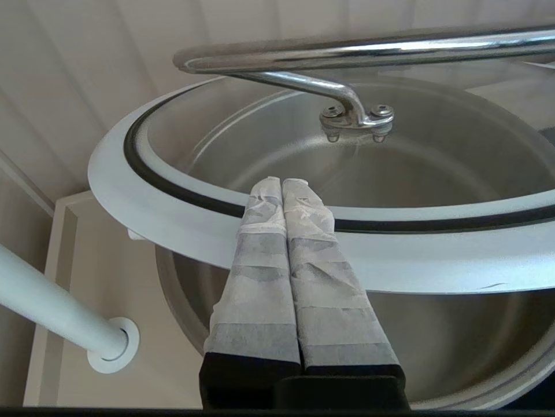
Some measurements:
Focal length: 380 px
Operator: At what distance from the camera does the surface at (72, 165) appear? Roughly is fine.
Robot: 18 inches
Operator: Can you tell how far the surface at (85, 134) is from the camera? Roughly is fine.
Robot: 17 inches
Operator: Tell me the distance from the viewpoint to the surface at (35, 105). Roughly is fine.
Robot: 15 inches
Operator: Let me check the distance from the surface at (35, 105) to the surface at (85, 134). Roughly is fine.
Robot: 2 inches
